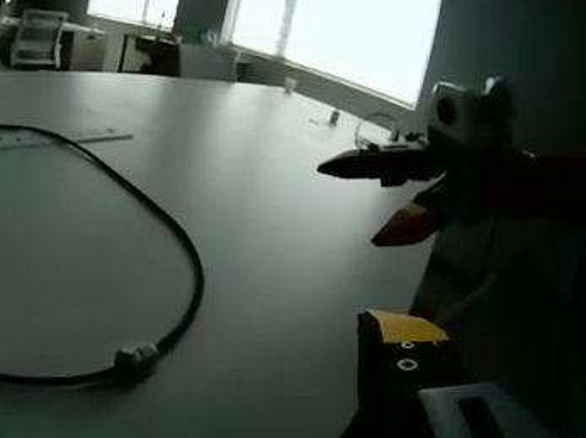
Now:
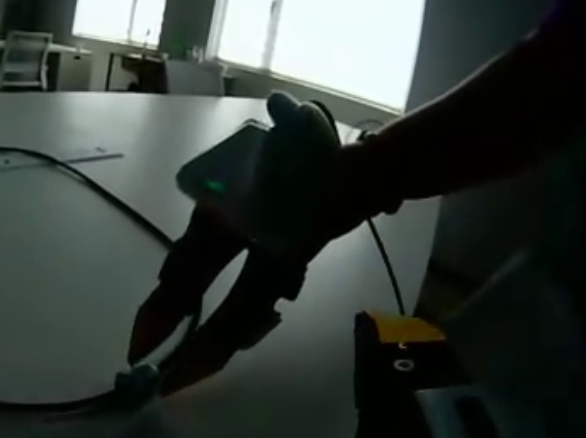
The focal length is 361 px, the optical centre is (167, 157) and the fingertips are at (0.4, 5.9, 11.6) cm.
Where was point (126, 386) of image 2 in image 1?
[125, 364]
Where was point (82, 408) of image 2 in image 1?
[83, 383]
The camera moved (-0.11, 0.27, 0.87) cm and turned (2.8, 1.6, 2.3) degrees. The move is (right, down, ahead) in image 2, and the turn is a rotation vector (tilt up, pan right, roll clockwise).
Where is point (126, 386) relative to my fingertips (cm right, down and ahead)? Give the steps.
Match in image 1: (125, 364)
Lens distortion: too large to triangulate
Estimated depth ~ 20.8 cm
Right of the camera ~ -2.8 cm
Down from the camera ~ 15.5 cm
Offset = (right, down, depth) - fingertips = (-2.8, 15.5, 20.8) - (0.4, 5.9, 11.6) = (-3.2, 9.6, 9.2) cm
Between the fingers? no
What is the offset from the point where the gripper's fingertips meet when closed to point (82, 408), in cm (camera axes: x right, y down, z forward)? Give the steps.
Match in image 1: (83, 383)
Lens distortion: too large to triangulate
Estimated depth ~ 19.6 cm
Right of the camera ~ -5.8 cm
Down from the camera ~ 16.9 cm
Offset = (right, down, depth) - fingertips = (-5.8, 16.9, 19.6) - (0.4, 5.9, 11.6) = (-6.2, 11.0, 8.0) cm
Between the fingers? no
